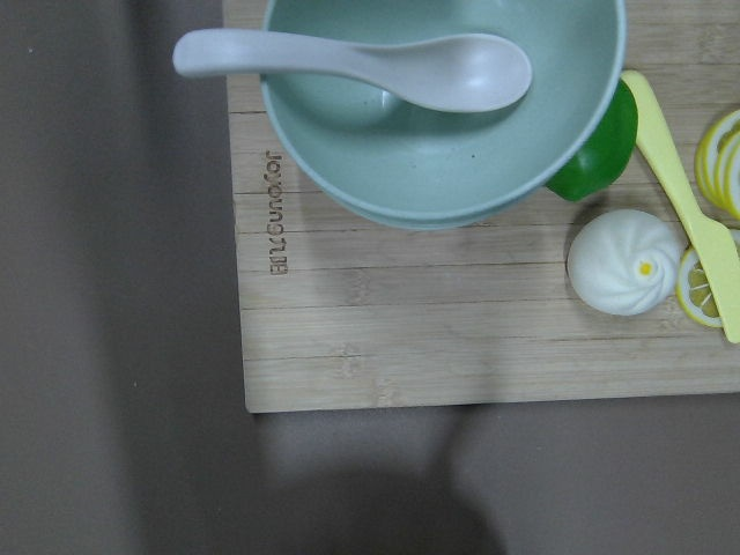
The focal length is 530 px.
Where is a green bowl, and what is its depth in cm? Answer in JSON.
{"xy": [405, 164], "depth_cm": 24.8}
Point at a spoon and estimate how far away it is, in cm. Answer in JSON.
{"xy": [476, 72], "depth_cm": 23.9}
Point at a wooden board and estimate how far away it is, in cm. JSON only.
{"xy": [368, 315], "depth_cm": 31.7}
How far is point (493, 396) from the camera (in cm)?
32.6
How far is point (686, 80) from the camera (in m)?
0.309
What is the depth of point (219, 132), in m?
0.312
